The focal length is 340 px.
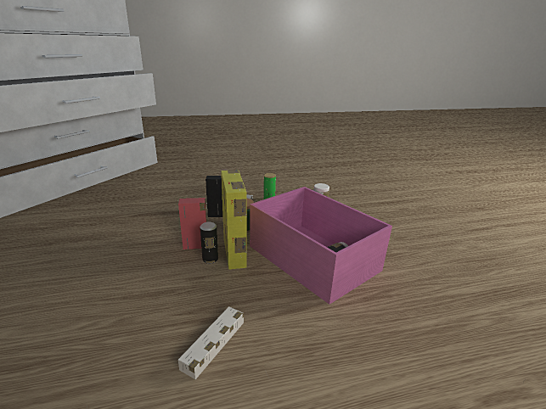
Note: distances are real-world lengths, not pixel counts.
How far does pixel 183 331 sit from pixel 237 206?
0.371 meters

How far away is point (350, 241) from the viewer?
118.5 cm

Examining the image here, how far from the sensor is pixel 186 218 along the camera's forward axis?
1139mm

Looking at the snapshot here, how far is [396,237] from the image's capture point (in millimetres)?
1318

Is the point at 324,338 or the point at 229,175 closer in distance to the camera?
the point at 324,338

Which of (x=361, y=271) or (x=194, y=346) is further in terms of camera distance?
(x=361, y=271)

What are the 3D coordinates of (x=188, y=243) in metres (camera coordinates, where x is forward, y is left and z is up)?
(1.183, 0.299, -0.139)

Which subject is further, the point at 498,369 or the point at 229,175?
the point at 229,175

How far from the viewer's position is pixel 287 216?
4.231ft

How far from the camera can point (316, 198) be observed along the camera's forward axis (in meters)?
1.260

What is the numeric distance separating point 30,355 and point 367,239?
89.3 centimetres

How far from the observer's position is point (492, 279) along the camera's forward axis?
1099 millimetres

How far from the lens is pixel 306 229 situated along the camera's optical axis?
4.402 feet

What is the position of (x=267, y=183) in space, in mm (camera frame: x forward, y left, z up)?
(1500, 27, 91)

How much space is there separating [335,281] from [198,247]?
1.678 ft

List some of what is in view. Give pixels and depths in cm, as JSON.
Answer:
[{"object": "can", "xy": [269, 185], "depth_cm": 150.0}, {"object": "box", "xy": [192, 221], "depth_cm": 114.7}]

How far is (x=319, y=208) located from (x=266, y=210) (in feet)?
0.674

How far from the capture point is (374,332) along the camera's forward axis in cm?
87.9
